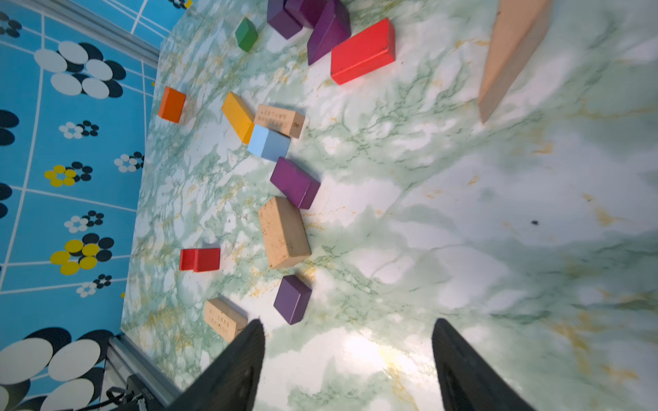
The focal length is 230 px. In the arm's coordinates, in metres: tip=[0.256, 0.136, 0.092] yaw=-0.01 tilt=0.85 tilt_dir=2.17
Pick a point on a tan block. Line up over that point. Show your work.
Tan block: pixel (282, 226)
Where the gripper would land: (408, 298)
Error right in the picture ≈ -0.104 m
Error up in the picture ≈ 0.051 m
Picture right, in the arm's axes = (cos(yaw), sin(yaw)) = (cos(-0.01), sin(-0.01)) = (1.000, -0.010)
Picture up, in the arm's axes = (-sin(yaw), cos(yaw)) = (0.010, 1.000)
Move = error right × picture right + error up × picture up = -0.104 × (1.000, -0.010) + 0.051 × (0.010, 1.000) = (-0.103, 0.052) m
Goal = tip + move = (0.256, 0.136) + (-0.103, 0.052) = (0.153, 0.188) m
Length of the move = √((-0.103)² + 0.052²) = 0.115 m
Lined up to begin with (within 0.02 m)? 0.115 ≥ 0.02, so no
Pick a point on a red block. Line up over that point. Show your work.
Red block: pixel (366, 52)
Where the gripper would land: (408, 298)
Error right in the picture ≈ -0.020 m
Error up in the picture ≈ 0.187 m
Picture right, in the arm's axes = (cos(yaw), sin(yaw)) = (cos(-0.01), sin(-0.01)) = (1.000, -0.010)
Picture up, in the arm's axes = (-sin(yaw), cos(yaw)) = (0.010, 1.000)
Move = error right × picture right + error up × picture up = -0.020 × (1.000, -0.010) + 0.187 × (0.010, 1.000) = (-0.018, 0.187) m
Goal = tip + move = (0.256, 0.136) + (-0.018, 0.187) = (0.238, 0.323) m
Length of the move = √((-0.018)² + 0.187²) = 0.188 m
Lined up to begin with (within 0.02 m)? 0.188 ≥ 0.02, so no
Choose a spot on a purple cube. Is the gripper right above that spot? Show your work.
Purple cube: pixel (293, 296)
Where the gripper would land: (408, 298)
Error right in the picture ≈ -0.102 m
Error up in the picture ≈ -0.007 m
Picture right, in the arm's axes = (cos(yaw), sin(yaw)) = (cos(-0.01), sin(-0.01)) = (1.000, -0.010)
Picture up, in the arm's axes = (-sin(yaw), cos(yaw)) = (0.010, 1.000)
Move = error right × picture right + error up × picture up = -0.102 × (1.000, -0.010) + (-0.007) × (0.010, 1.000) = (-0.102, -0.006) m
Goal = tip + move = (0.256, 0.136) + (-0.102, -0.006) = (0.154, 0.130) m
Length of the move = √((-0.102)² + (-0.006)²) = 0.102 m
Lined up (within 0.02 m)? 0.102 ≥ 0.02, so no
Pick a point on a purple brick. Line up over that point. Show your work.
Purple brick: pixel (332, 32)
Where the gripper would land: (408, 298)
Error right in the picture ≈ -0.056 m
Error up in the picture ≈ 0.225 m
Picture right, in the arm's axes = (cos(yaw), sin(yaw)) = (cos(-0.01), sin(-0.01)) = (1.000, -0.010)
Picture up, in the arm's axes = (-sin(yaw), cos(yaw)) = (0.010, 1.000)
Move = error right × picture right + error up × picture up = -0.056 × (1.000, -0.010) + 0.225 × (0.010, 1.000) = (-0.054, 0.226) m
Goal = tip + move = (0.256, 0.136) + (-0.054, 0.226) = (0.202, 0.362) m
Length of the move = √((-0.054)² + 0.226²) = 0.232 m
Lined up to begin with (within 0.02 m)? 0.232 ≥ 0.02, so no
